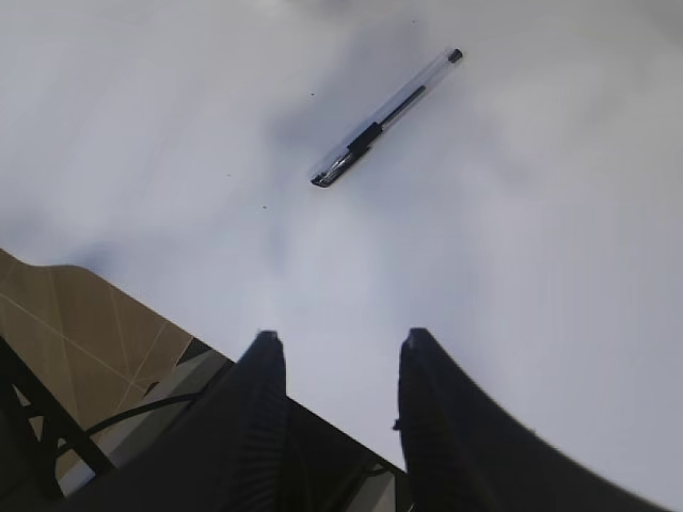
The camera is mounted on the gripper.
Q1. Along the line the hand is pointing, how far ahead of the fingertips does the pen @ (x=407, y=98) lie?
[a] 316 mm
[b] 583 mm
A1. [a] 316 mm

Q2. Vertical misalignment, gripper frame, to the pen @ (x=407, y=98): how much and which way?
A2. 2 mm up

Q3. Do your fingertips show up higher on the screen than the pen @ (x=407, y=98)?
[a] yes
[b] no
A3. [b] no

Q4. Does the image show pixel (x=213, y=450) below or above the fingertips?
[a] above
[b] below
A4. [b] below

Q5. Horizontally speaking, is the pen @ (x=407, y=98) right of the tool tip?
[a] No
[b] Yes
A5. [b] Yes

